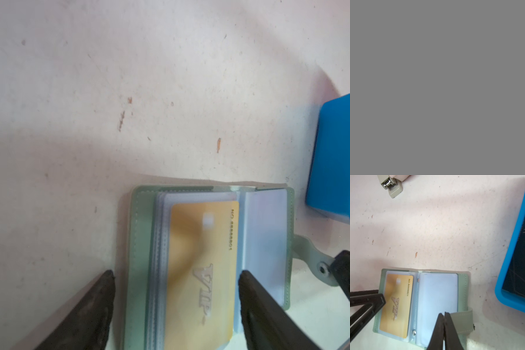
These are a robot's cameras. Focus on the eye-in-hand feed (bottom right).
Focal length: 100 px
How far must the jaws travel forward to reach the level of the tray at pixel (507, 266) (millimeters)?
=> 16 millimeters from the fingertips.
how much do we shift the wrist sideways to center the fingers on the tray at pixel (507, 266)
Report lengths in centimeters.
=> 6.0 centimeters right, approximately.
